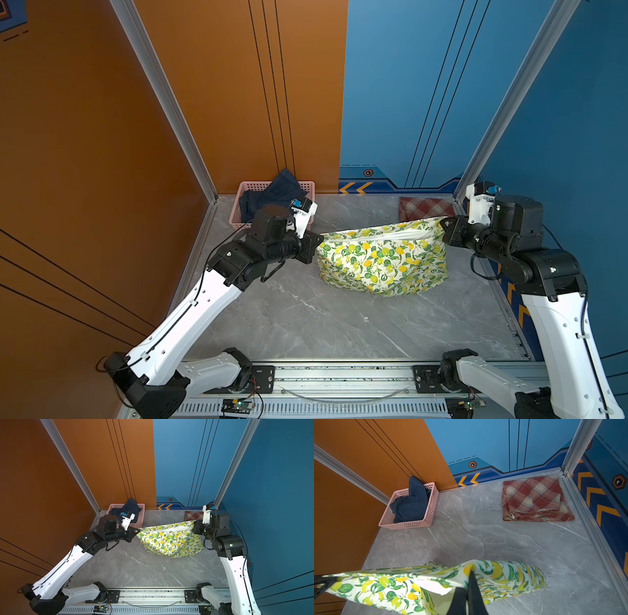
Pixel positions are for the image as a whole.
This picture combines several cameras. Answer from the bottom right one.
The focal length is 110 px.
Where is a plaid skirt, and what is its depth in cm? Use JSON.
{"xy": [534, 498], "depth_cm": 47.6}
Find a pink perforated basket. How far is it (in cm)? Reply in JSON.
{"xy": [409, 524], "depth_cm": 63.0}
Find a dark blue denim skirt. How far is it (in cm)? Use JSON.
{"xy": [410, 502], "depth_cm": 70.7}
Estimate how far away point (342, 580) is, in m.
0.213
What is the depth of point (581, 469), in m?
0.479
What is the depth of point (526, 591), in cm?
17.5
